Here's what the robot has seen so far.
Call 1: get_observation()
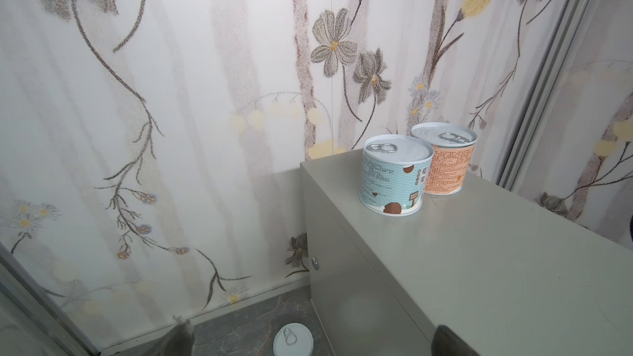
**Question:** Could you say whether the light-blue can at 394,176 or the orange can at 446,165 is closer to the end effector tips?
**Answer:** The light-blue can.

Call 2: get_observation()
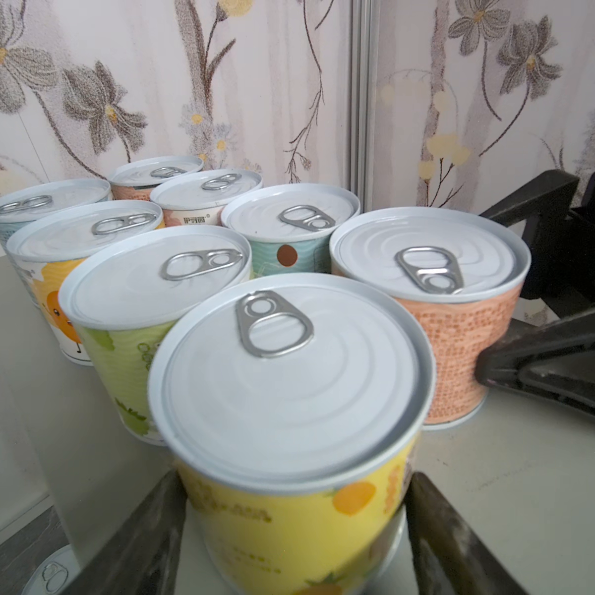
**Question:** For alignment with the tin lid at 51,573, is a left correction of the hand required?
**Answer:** Yes.

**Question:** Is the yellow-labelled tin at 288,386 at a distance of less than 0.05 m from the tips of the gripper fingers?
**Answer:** Yes.

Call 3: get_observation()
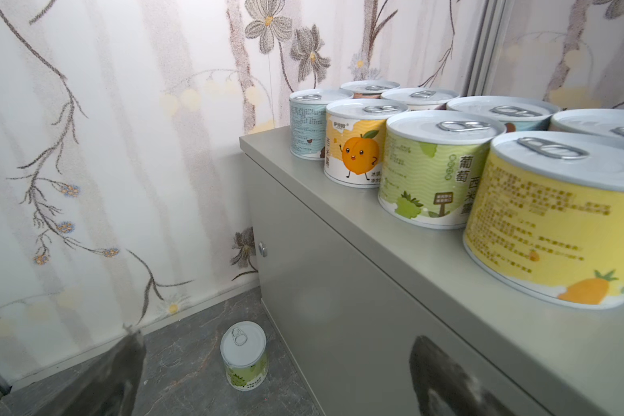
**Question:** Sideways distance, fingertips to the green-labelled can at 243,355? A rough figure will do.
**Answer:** 0.05 m left.

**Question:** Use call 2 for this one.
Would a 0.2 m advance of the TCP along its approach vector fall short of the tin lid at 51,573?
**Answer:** No.

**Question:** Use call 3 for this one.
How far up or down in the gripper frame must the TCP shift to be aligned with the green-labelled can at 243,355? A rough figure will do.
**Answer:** 0.32 m down.

